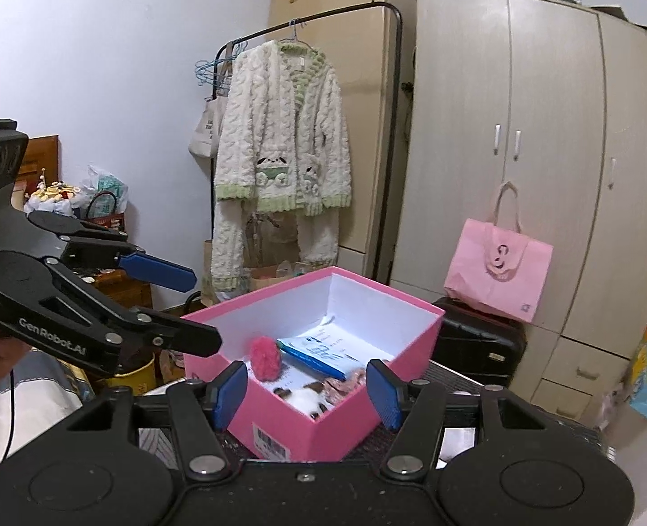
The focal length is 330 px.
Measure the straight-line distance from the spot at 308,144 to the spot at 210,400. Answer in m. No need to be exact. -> 1.22 m.
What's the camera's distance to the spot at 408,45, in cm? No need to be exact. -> 122 cm.
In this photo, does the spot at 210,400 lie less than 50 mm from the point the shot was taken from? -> No.
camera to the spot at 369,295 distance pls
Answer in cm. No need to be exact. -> 52 cm.
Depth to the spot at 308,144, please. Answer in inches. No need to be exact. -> 48 in.
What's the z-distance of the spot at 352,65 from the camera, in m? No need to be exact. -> 1.28 m.
